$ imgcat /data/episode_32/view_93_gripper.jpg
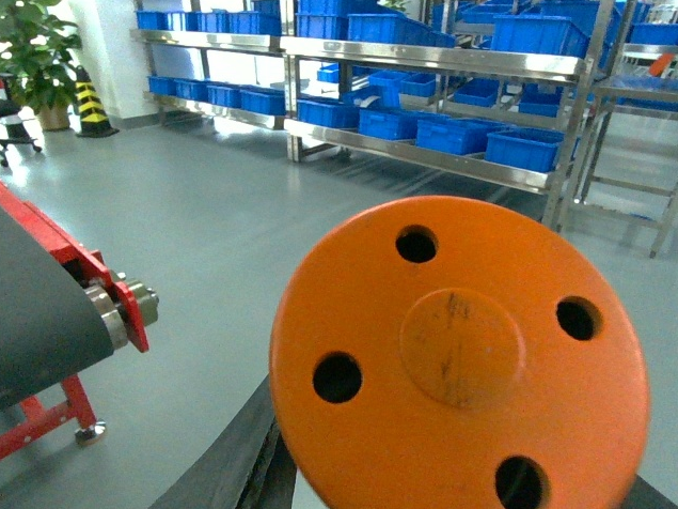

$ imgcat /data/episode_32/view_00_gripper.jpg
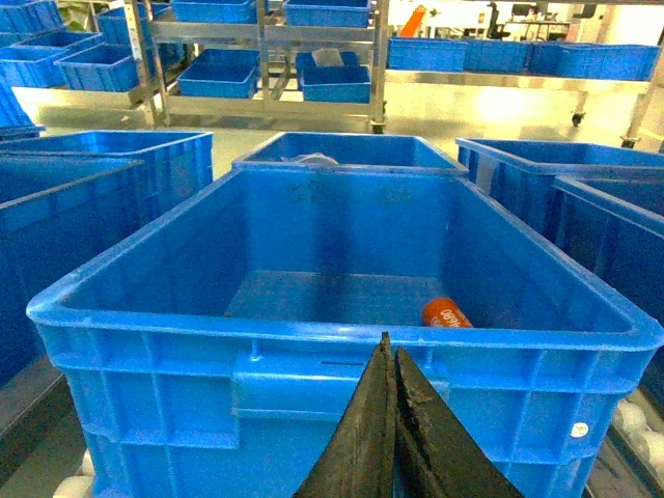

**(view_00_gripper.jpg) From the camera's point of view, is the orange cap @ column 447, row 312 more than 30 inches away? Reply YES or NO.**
NO.

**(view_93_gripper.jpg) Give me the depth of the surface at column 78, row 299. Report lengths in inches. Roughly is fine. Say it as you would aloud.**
Twenty inches.

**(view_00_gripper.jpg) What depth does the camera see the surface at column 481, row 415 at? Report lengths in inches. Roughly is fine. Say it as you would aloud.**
Nine inches.

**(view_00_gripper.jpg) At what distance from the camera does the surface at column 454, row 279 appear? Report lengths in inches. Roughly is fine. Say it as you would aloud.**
Twenty-two inches.

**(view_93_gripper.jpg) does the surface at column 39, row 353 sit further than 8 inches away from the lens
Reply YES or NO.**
YES.

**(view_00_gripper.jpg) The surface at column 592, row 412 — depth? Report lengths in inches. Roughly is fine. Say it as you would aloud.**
Nine inches.

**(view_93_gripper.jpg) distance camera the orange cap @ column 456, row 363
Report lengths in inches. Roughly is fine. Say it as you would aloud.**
Three inches.

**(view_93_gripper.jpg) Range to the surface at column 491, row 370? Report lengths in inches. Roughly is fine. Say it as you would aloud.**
Three inches.

